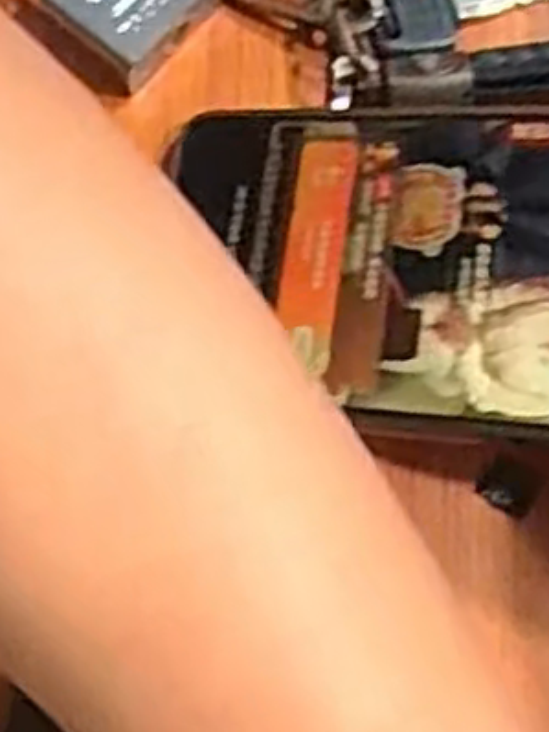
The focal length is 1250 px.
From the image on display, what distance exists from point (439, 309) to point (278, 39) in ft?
0.331

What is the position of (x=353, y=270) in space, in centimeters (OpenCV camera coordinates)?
(1.8, -2.3, 29.4)

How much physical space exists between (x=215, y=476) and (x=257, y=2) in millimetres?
207

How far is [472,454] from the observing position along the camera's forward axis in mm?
313

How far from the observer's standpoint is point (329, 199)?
0.986 feet

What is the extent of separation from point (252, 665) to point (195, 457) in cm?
2.7

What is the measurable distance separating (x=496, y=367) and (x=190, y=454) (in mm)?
131

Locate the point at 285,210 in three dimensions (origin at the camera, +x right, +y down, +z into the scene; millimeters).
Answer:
(3, -39, 308)

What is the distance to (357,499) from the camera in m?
0.174

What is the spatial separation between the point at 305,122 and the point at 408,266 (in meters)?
0.048

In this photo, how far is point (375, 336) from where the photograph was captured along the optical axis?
0.287m

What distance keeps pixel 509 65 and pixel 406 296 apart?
7.6 cm

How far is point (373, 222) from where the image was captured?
0.296 m

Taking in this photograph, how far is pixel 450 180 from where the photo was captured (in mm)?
294

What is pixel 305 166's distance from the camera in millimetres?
304

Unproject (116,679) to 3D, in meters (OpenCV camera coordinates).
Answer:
(-0.020, 0.040, 0.163)

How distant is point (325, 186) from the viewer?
0.302 m

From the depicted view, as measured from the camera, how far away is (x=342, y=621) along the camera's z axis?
0.547 feet
